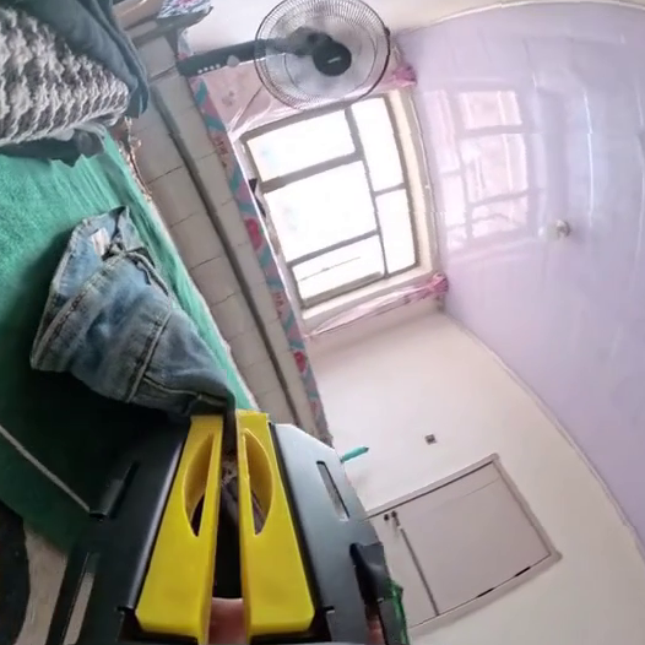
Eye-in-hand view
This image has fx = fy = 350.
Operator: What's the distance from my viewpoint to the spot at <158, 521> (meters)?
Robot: 0.06m
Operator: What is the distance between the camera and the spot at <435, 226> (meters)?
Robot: 4.27m
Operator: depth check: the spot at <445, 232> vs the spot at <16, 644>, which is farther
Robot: the spot at <445, 232>
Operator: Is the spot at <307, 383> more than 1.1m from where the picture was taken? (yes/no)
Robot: yes
